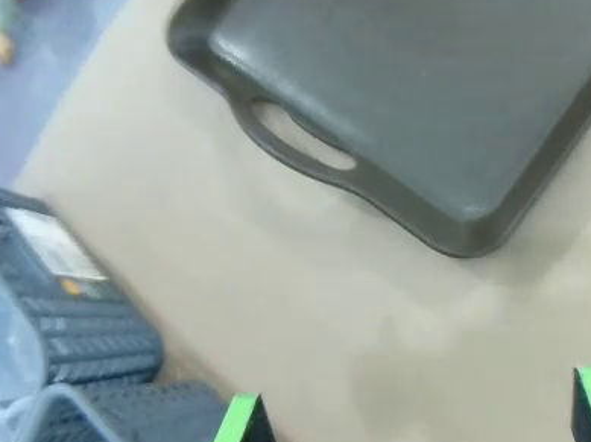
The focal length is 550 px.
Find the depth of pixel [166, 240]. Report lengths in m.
About 0.399 metres

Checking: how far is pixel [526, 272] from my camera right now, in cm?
About 29.9 centimetres

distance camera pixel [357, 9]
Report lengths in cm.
About 35.6 centimetres

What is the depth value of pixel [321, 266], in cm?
About 35.0 centimetres

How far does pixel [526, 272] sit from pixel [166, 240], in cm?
About 25.0 centimetres

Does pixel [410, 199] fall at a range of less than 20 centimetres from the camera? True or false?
False

